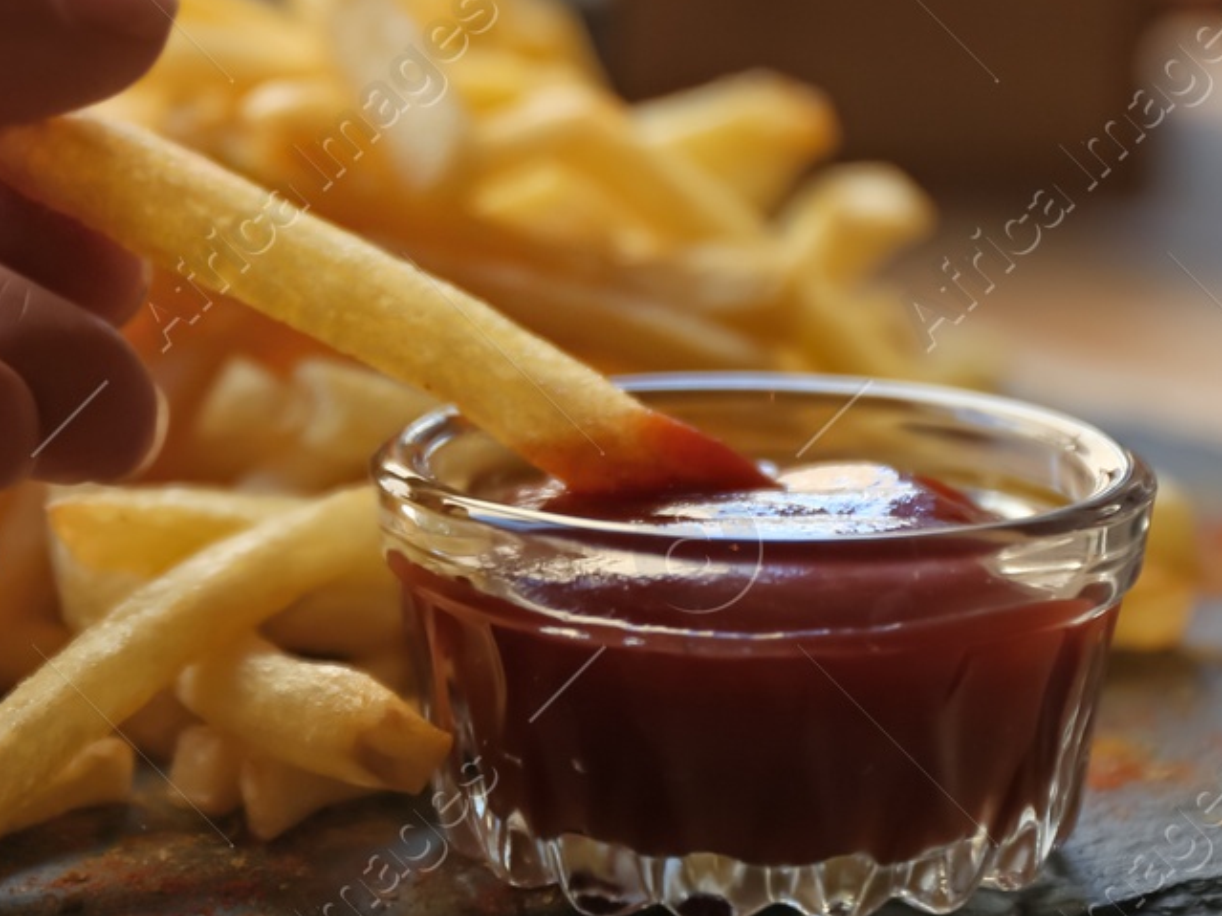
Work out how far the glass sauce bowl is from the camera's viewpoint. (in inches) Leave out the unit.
13.9
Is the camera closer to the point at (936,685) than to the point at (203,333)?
Yes
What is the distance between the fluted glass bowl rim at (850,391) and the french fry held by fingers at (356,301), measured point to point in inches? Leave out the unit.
2.2
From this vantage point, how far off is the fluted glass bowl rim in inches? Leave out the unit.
16.1
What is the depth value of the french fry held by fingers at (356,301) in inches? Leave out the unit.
14.9
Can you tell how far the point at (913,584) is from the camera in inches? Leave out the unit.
14.1
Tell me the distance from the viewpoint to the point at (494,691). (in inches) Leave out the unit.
14.5
